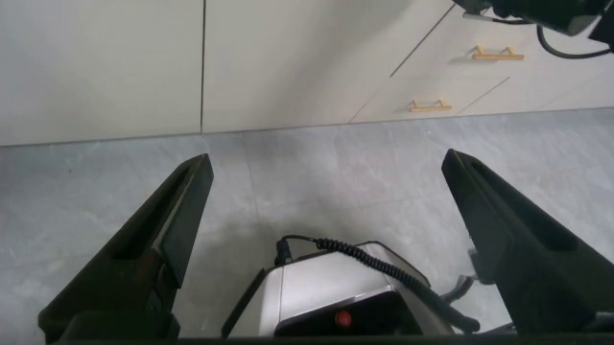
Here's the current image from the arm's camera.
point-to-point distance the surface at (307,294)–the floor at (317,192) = 40 centimetres
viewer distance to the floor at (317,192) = 93 centimetres
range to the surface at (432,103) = 99 centimetres
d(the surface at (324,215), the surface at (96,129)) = 60 centimetres
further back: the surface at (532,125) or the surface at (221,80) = The surface at (532,125)
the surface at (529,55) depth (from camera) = 84 centimetres
